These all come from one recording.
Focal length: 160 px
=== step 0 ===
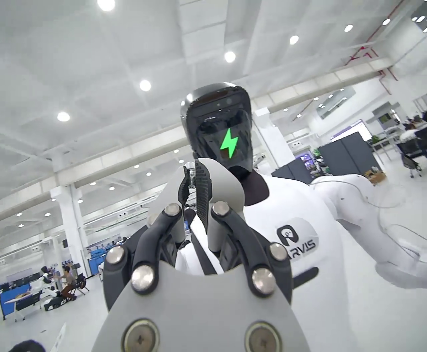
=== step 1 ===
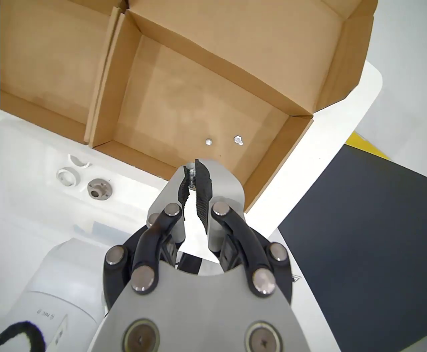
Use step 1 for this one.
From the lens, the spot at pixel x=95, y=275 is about 0.4 m away.
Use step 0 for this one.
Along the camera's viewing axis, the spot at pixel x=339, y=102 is 6.0 m out.
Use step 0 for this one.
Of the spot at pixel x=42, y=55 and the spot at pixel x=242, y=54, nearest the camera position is the spot at pixel x=42, y=55.
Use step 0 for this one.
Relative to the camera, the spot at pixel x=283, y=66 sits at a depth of 4.6 m.
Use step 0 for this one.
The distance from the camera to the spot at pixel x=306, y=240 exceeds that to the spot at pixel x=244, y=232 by 0.2 m.
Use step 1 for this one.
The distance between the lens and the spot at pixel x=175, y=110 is 0.3 m.
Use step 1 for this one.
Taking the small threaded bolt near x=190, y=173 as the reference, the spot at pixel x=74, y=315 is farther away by 0.2 m.
